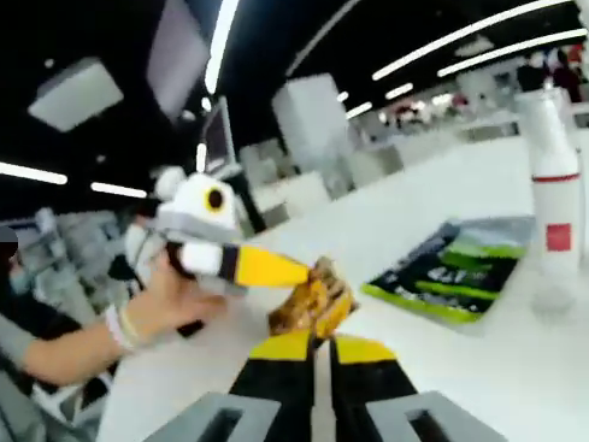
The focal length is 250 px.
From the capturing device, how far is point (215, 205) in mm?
254

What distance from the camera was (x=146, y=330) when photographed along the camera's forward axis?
0.23m

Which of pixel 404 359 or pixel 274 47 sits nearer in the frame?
pixel 404 359

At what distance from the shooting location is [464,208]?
28.8cm

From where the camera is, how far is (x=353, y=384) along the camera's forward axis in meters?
0.07

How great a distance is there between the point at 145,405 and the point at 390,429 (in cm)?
20.5

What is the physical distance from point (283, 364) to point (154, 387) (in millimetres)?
176

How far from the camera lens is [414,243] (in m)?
0.26

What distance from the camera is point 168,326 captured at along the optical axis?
234mm

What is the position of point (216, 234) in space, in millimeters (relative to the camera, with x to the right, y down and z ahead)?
(-80, 13, 252)

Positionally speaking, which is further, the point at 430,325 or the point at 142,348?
the point at 142,348

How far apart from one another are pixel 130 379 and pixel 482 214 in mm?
433

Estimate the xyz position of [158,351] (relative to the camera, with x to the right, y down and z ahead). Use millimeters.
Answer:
(-157, 143, 231)

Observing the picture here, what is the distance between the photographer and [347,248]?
0.33 metres

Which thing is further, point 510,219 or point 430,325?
point 510,219

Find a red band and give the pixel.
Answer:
[555, 178]

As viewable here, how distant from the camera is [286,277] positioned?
0.562 feet

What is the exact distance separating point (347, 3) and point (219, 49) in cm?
163.0
